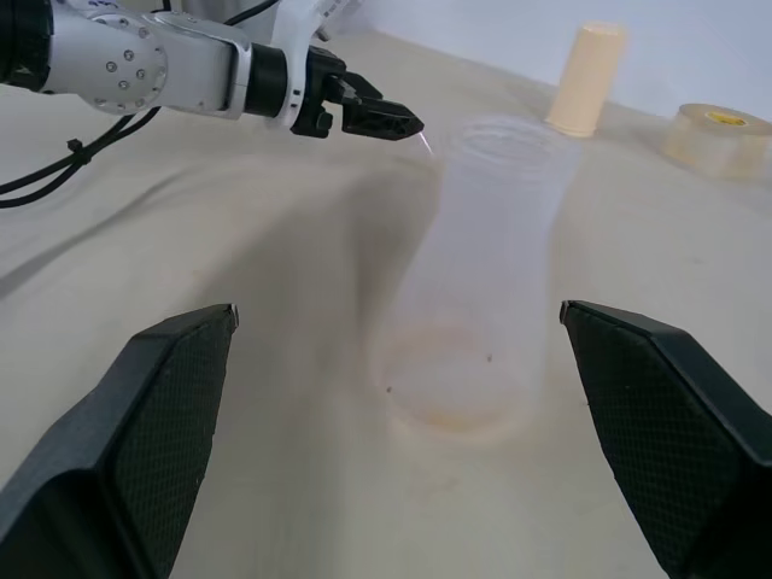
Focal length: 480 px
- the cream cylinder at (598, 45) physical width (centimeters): 5.6
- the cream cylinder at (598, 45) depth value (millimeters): 523
